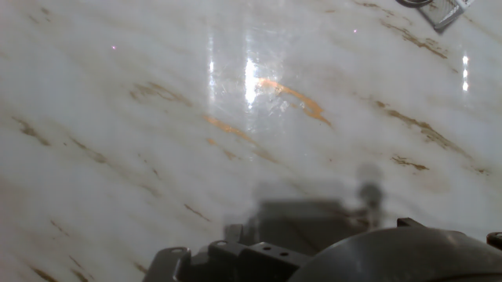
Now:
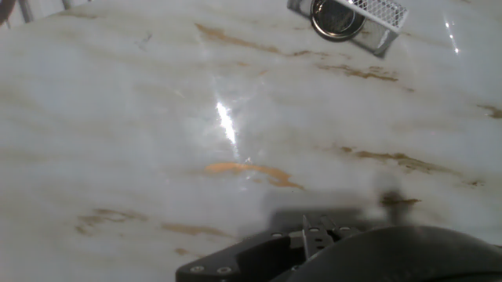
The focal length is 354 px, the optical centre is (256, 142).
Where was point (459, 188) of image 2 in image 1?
[466, 170]
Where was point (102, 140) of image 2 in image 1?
[171, 26]
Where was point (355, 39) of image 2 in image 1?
[422, 9]
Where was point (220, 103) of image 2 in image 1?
[282, 28]
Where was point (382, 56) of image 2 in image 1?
[440, 32]
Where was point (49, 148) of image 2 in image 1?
[124, 18]
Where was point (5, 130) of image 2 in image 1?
out of view
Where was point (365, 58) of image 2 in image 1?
[425, 29]
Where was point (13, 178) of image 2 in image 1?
[86, 34]
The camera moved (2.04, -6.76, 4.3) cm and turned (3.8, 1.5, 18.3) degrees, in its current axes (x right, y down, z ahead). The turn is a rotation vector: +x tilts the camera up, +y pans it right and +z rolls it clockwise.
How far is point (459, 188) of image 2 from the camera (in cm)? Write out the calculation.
Match in image 1: (466, 170)
Lens distortion: small
Corrected for the turn = (466, 170) rotated by (-3.8, -1.5, -18.3) degrees = (456, 128)
Shift in y = 128 - 188 = -60 px
Pixels from centre = 128 - 142 = -14 px
Depth = (focal length * move down - pixels from centre * move ahead) / shift = (354 * (-6.76) - (-14) * 4.3) / (-60) = (-2393.04 - (-60.2)) / (-60) = -2332.84 / (-60) = 38.9 cm
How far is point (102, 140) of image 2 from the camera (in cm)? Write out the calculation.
Match in image 1: (171, 26)
Lens distortion: small
Corrected for the turn = (171, 26) rotated by (-3.8, -1.5, -18.3) degrees = (135, 84)
Shift in y = 84 - 140 = -56 px
Pixels from centre = 84 - 142 = -58 px
Depth = (focal length * move down - pixels from centre * move ahead) / shift = (354 * (-6.76) - (-58) * 4.3) / (-56) = (-2393.04 - (-249.4)) / (-56) = -2143.64 / (-56) = 38.3 cm
